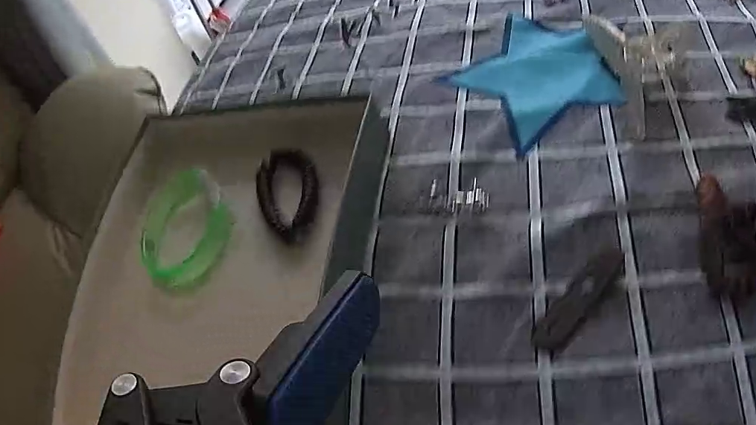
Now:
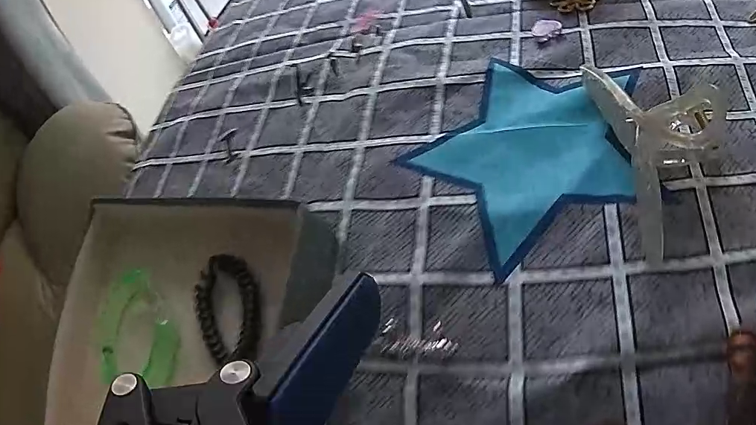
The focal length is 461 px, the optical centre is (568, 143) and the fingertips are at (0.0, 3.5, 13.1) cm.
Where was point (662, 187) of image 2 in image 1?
[644, 96]
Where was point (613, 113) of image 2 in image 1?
[607, 46]
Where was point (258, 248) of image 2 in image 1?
[319, 141]
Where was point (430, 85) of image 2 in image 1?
[460, 30]
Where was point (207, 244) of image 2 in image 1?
[267, 142]
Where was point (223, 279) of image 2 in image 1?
[284, 166]
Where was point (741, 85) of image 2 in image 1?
[704, 35]
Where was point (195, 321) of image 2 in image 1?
[254, 202]
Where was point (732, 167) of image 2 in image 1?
[696, 86]
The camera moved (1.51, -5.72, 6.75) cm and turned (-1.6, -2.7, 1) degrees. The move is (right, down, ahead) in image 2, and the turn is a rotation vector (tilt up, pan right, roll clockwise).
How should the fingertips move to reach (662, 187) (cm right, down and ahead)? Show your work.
Match in image 1: (644, 96)
Lens distortion: small
Without the rotation = (644, 96) rotated by (1.6, 2.7, -1) degrees = (666, 81)
Parallax in y = 81 - 187 = -106 px
Pixels from centre = 81 - 143 = -62 px
Depth = (focal length * move down - pixels from centre * move ahead) / parallax = (461 * (-5.72) - (-62) * 6.75) / (-106) = (-2636.92 - (-418.5)) / (-106) = -2218.42 / (-106) = 20.9 cm
Right of the camera = (x - centre x) * depth / focal length = (662 - 568) * 20.9 / 461 = 4.3 cm
Down from the camera = (y - centre y) * depth / focal length = (187 - 143) * 20.9 / 461 = 2.0 cm
Offset = (right, down, depth) - fingertips = (4.3, 2.0, 20.9) - (0.0, 3.5, 13.1) = (4.3, -1.5, 7.8) cm
Between the fingers? no
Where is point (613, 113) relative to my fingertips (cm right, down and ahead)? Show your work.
Match in image 1: (607, 46)
Lens distortion: small
Without the rotation = (607, 46) rotated by (1.6, 2.7, -1) degrees = (627, 31)
Parallax in y = 31 - 113 = -82 px
Pixels from centre = 31 - 143 = -112 px
Depth = (focal length * move down - pixels from centre * move ahead) / parallax = (461 * (-5.72) - (-112) * 6.75) / (-82) = (-2636.92 - (-756)) / (-82) = -1880.92 / (-82) = 22.9 cm
Right of the camera = (x - centre x) * depth / focal length = (613 - 568) * 22.9 / 461 = 2.2 cm
Down from the camera = (y - centre y) * depth / focal length = (113 - 143) * 22.9 / 461 = -1.5 cm
Offset = (right, down, depth) - fingertips = (2.2, -1.5, 22.9) - (0.0, 3.5, 13.1) = (2.2, -5.0, 9.8) cm
Between the fingers? no
